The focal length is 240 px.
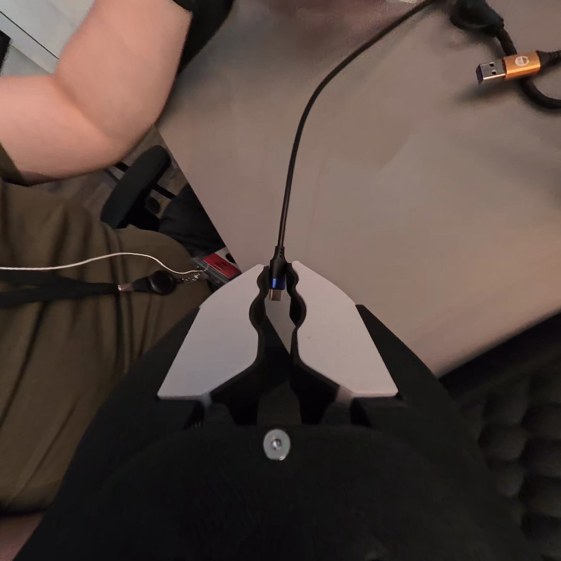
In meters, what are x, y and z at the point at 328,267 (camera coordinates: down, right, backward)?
(-0.010, 0.038, -0.185)

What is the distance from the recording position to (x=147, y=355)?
0.249 ft

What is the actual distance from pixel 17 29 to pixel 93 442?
9.768 feet

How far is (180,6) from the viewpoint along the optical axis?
24.0 centimetres

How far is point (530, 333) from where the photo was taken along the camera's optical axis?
124 millimetres

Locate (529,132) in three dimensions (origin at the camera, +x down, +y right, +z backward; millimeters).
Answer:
(-92, 155, -147)

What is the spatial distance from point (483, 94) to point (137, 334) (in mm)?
354

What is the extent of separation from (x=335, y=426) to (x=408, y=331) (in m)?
0.124

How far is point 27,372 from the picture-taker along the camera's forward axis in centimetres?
18.0

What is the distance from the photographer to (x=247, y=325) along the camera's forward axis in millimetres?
87

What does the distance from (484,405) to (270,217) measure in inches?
7.55

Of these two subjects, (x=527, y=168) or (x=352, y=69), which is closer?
(x=527, y=168)

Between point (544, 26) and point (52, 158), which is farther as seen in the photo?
point (52, 158)

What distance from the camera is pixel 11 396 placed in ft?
0.560

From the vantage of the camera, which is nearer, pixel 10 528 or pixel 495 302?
pixel 495 302

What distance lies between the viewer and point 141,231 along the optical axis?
35.2cm

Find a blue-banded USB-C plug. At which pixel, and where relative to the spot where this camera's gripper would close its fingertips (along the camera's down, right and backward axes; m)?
[277,280], offset (0.007, -0.001, 0.003)

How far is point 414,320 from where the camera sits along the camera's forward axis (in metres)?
0.154
